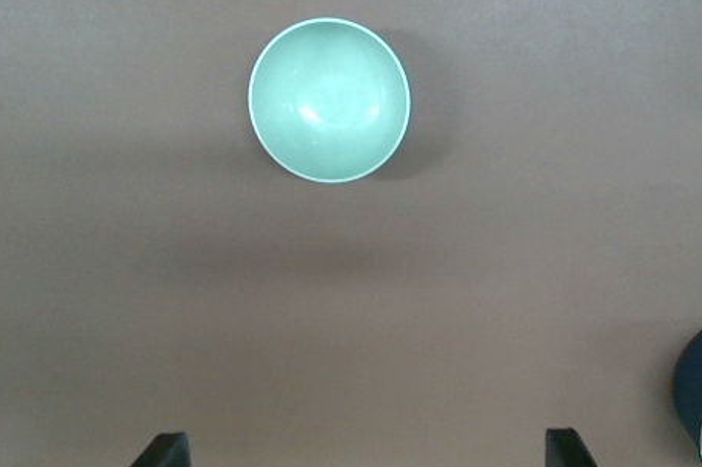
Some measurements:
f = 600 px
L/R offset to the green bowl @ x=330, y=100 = left 5.7 cm
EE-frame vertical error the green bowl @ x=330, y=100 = up 12.2 cm
